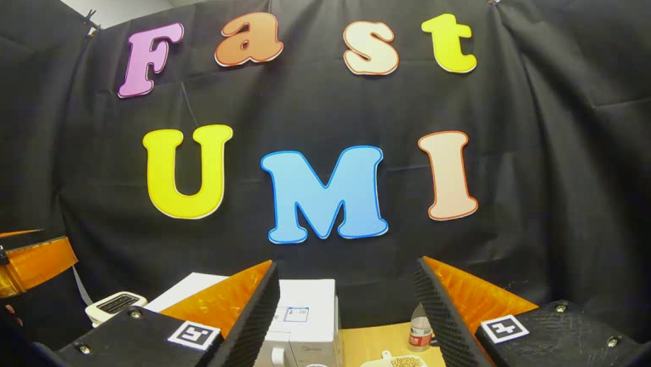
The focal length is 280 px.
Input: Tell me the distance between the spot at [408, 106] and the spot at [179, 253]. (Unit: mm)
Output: About 873 millimetres
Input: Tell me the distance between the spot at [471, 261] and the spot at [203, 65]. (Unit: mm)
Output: About 1111 millimetres
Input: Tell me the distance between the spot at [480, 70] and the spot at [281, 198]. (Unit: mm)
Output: About 821 millimetres
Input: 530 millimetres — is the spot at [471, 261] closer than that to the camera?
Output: No
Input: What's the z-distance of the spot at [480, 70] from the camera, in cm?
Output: About 75.0 centimetres
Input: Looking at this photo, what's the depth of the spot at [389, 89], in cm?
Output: About 75.6 centimetres
